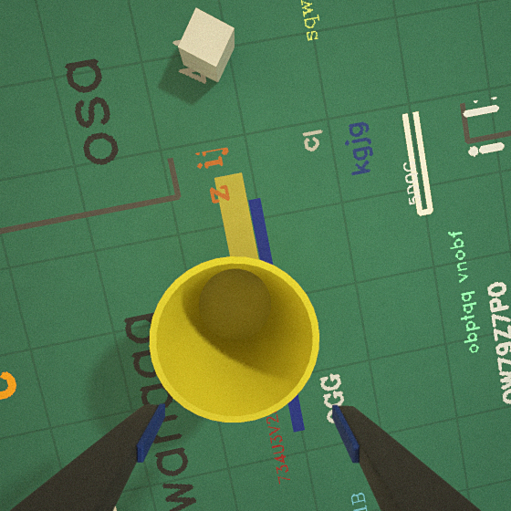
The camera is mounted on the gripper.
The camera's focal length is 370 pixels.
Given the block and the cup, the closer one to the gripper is the cup.
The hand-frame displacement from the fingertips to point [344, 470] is 65 mm to the right, 102 mm down and 129 mm forward.
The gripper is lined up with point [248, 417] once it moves 0 mm to the left and 23 mm down.
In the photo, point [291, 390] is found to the right of the gripper.
